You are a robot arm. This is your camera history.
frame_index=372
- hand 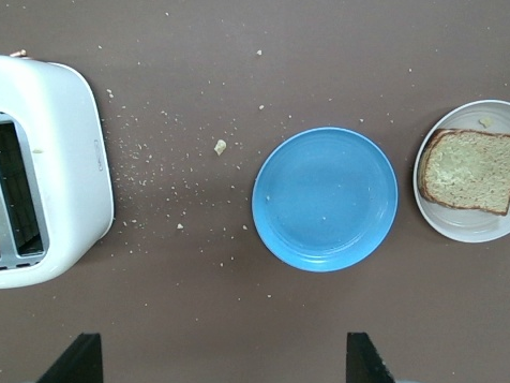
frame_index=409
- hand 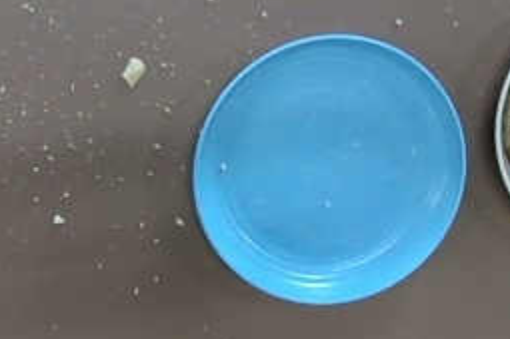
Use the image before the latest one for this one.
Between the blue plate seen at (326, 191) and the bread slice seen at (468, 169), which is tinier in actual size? bread slice
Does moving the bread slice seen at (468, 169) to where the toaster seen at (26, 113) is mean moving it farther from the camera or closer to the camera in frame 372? closer
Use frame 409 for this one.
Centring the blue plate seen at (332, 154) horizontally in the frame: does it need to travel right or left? left
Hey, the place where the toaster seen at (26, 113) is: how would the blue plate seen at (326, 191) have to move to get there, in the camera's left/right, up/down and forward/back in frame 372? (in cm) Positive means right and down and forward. -30.6, -7.4, -19.7
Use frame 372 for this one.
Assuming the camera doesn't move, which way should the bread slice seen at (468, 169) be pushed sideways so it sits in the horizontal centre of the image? left
